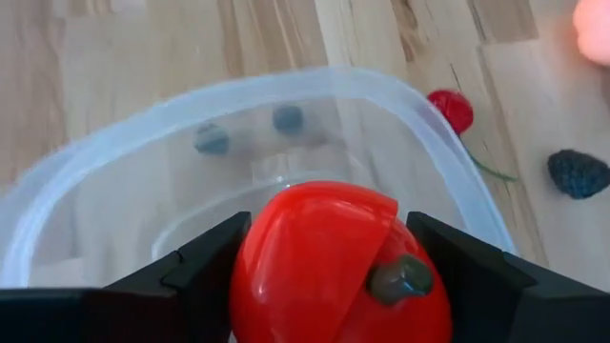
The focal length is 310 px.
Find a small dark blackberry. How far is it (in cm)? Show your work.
Pixel: (579, 172)
Edges: (578, 151), (578, 198)
Size in the image = 198 − 151 = 47 px
Actual size ≈ 2.5 cm
Depth = focal length × actual size / size in the image = 310 × 2.5 / 47 = 16.5 cm
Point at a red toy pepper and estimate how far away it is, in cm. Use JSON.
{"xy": [325, 238], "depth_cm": 6.6}
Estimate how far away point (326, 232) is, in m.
0.07
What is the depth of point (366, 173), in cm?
15.8
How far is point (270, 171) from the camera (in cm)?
15.3
